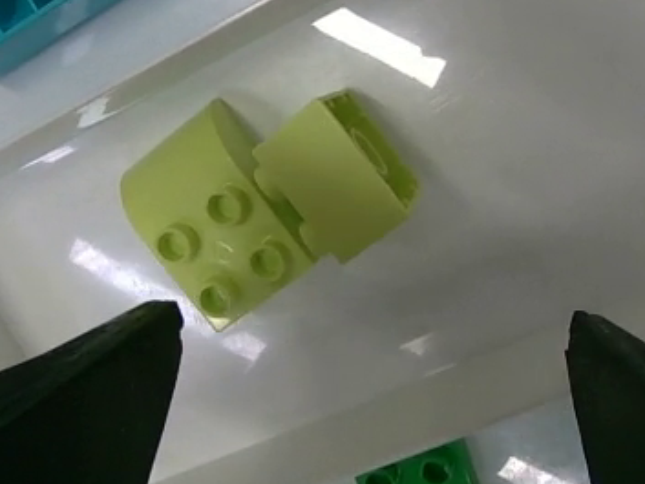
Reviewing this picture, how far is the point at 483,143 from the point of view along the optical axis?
174mm

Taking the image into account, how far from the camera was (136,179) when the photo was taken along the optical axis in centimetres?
18.1

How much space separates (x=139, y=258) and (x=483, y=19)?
0.363 ft

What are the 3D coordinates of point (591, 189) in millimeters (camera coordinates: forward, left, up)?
(171, -66, 13)

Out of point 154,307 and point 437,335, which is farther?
point 437,335

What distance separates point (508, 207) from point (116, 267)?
0.355 ft

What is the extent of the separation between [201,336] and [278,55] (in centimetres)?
8.0

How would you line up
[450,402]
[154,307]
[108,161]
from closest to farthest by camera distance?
[154,307] → [450,402] → [108,161]

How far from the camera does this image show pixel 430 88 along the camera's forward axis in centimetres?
17.4

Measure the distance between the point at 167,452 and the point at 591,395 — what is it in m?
0.14

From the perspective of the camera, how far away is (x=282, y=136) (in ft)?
0.50

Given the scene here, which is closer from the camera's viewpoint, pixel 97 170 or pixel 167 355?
pixel 167 355

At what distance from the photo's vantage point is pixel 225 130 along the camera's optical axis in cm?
17.7

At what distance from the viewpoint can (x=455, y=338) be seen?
18.9cm

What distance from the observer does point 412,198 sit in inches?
6.79

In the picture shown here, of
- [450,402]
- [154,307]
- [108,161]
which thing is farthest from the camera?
[108,161]

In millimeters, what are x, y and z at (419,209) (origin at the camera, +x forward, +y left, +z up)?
(182, -25, 8)

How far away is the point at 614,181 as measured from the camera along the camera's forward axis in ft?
0.56

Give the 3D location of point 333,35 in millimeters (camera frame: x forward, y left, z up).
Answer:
(175, -3, 50)

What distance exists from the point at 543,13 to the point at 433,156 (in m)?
0.04

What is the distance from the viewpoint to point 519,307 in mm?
183

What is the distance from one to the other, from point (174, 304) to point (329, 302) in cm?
5.0

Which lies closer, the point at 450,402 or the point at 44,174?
the point at 450,402
